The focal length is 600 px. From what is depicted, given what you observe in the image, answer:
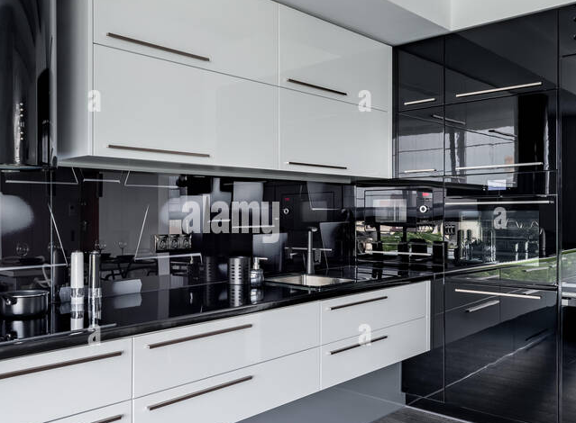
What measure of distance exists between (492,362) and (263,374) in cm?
163

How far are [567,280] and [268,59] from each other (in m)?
1.93

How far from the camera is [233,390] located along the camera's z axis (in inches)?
94.5

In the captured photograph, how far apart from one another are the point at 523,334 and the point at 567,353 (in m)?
0.25

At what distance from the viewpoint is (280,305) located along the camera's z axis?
2.61m

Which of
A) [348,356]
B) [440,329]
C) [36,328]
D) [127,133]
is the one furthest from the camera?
[440,329]

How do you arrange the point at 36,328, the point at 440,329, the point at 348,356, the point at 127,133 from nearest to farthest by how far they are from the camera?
1. the point at 36,328
2. the point at 127,133
3. the point at 348,356
4. the point at 440,329

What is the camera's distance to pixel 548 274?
334cm

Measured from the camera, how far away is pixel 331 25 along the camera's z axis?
3462 mm

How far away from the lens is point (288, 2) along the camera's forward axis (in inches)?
124

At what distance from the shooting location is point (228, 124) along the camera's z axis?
9.06 feet

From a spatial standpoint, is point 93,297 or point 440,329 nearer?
point 93,297

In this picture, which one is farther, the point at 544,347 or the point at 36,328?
the point at 544,347

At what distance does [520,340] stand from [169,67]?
2392mm

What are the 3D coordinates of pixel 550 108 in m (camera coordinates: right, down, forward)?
(1.37, -0.53, 3.38)

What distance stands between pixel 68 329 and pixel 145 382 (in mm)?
351

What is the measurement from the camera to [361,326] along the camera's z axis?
3156 millimetres

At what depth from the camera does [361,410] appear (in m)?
3.48

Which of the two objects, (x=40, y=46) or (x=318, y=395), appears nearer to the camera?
(x=40, y=46)

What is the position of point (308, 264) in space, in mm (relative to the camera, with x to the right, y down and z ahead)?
(117, 328, 3674)

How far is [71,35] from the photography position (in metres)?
2.29

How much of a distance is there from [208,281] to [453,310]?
62.5 inches

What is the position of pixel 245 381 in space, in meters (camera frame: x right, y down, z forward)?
(-0.18, 0.71, 2.46)
